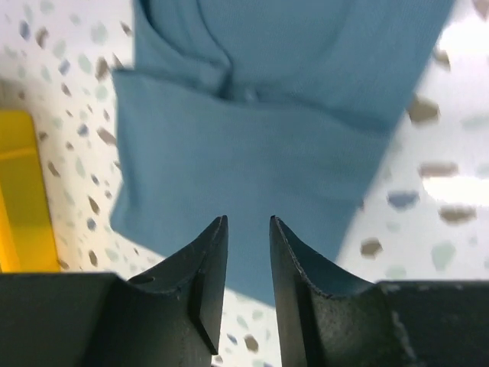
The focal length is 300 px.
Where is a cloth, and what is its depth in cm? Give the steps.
Pixel: (260, 107)
Opposite edges: (134, 53), (380, 161)
Apparent size = sqrt((380 - 134)^2 + (161 - 53)^2) = 269 px
Physical size: about 20.3 cm
Distance from the camera = focal length * physical size / apparent size = 300 * 20.3 / 269 = 22.6 cm
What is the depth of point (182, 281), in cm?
7.0
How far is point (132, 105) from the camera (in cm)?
25.6
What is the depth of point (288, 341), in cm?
8.0
